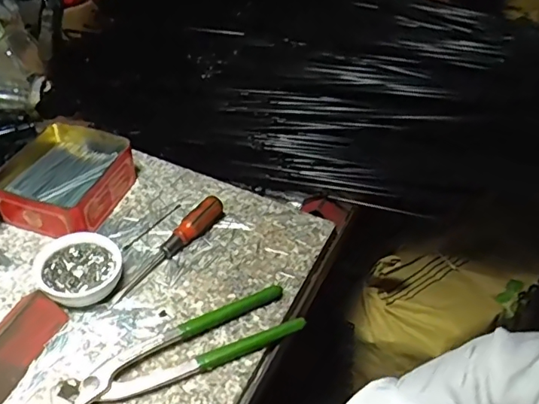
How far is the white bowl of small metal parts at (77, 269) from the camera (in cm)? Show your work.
Edge pixels: (32, 269), (122, 269)
Physical size across the line of sight ≈ 8.0 cm
Size in the image = 122 − 32 = 90 px
Focal length ≈ 510 px
Distance = focal length × physical size ÷ size in the image = 510 × 8.0 ÷ 90 = 45.3 cm
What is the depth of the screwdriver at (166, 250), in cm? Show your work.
Edge pixels: (111, 306), (219, 199)
Physical size across the line of sight ≈ 14.3 cm
Size in the image = √((219 − 111)² + (306 − 199)²) = 152 px
Distance = focal length × physical size ÷ size in the image = 510 × 14.3 ÷ 152 = 48.0 cm
